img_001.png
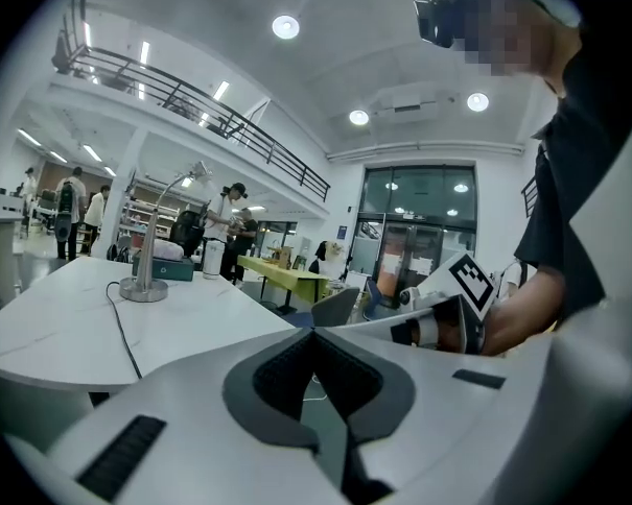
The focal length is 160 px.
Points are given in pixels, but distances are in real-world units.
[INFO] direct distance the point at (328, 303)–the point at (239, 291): 0.5 m
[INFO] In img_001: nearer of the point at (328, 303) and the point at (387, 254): the point at (328, 303)
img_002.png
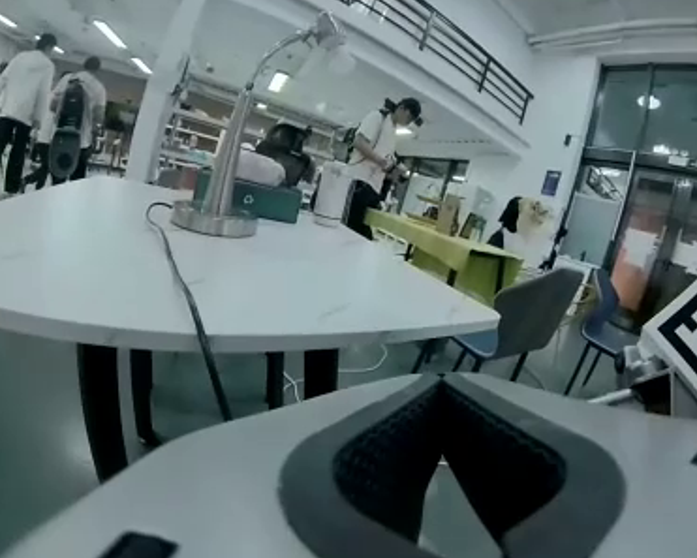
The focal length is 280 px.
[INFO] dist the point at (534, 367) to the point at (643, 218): 3.2 m
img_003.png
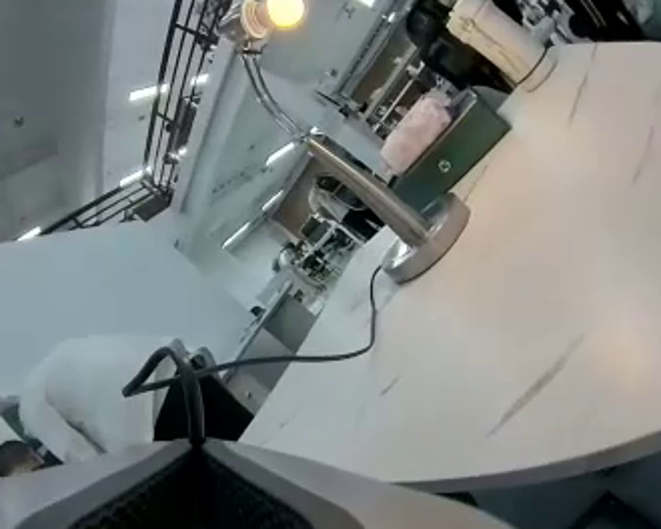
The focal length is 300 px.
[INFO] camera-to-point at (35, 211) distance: 4.6 m
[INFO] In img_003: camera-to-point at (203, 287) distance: 2.2 m
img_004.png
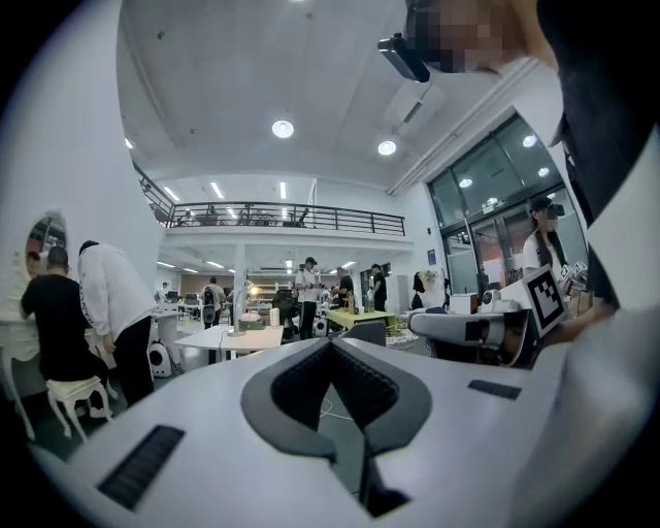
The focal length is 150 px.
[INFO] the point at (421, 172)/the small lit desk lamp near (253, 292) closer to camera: the small lit desk lamp near (253, 292)
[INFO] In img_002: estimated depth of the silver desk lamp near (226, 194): 0.5 m
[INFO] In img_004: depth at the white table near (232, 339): 0.9 m
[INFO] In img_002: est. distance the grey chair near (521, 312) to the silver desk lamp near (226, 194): 0.9 m
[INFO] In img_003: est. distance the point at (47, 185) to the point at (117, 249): 5.3 m
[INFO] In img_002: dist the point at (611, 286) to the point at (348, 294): 1.9 m
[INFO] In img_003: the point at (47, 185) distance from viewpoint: 4.5 m
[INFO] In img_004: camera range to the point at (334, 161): 4.9 m
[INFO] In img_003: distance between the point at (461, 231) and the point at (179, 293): 2.1 m
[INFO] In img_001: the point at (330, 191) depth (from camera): 5.6 m
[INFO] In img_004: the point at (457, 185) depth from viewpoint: 3.5 m
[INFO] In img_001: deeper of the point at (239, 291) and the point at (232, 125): the point at (232, 125)
